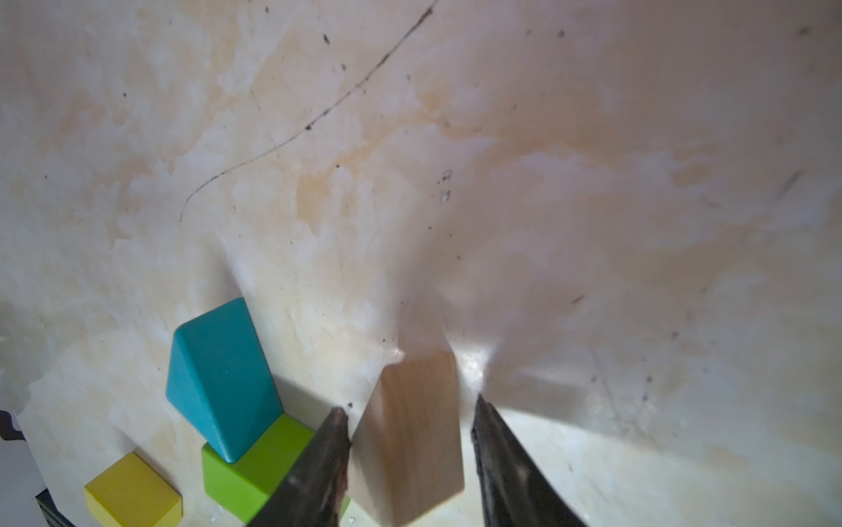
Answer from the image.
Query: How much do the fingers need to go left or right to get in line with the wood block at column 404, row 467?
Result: Left by 2 mm
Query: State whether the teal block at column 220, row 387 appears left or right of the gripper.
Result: Left
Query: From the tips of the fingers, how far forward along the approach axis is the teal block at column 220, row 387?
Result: 24 mm
